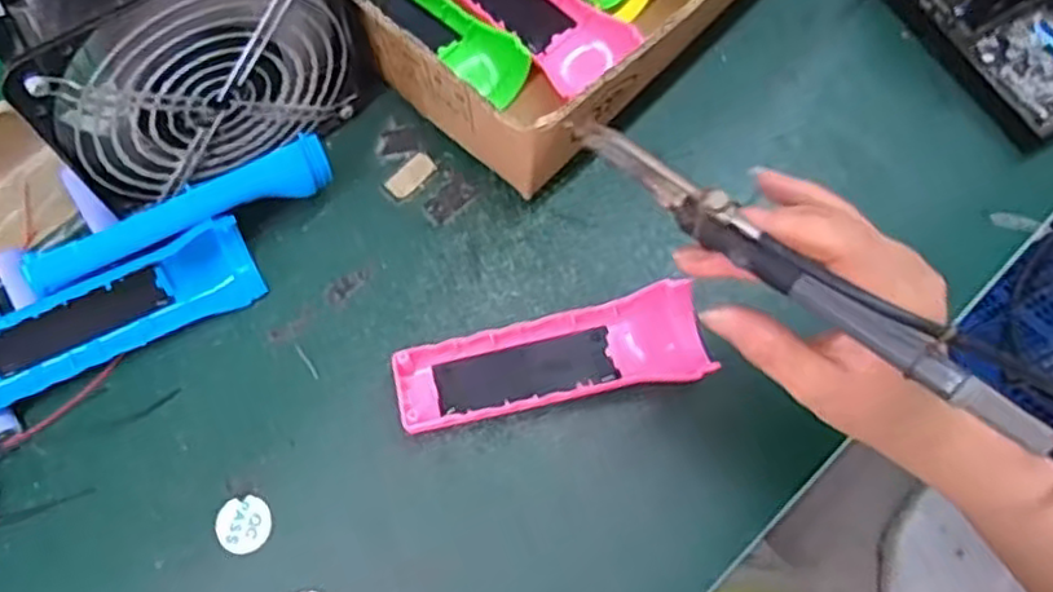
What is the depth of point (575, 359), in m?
0.40
